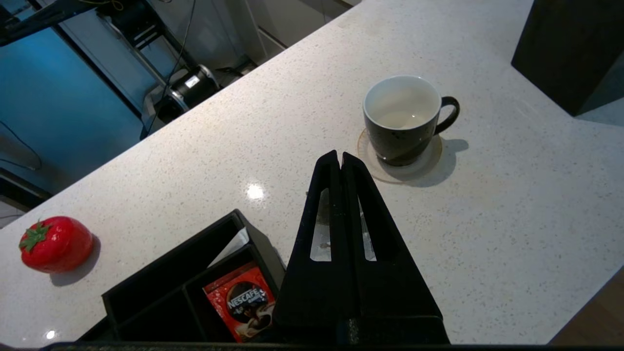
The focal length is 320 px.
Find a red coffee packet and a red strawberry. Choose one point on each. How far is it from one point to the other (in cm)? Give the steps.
Red coffee packet: at (242, 300), depth ~ 32.9 cm
Red strawberry: at (56, 243), depth ~ 40.9 cm
Difference across the image ~ 26.3 cm
Depth difference = 40.9 - 32.9 = 8.0 cm
Distance = sqrt(difference across the image**2 + depth difference**2) = sqrt(26.3**2 + 8.0**2) = 27.5 cm
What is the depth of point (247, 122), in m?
0.544
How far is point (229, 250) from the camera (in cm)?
32.9
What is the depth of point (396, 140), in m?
0.380
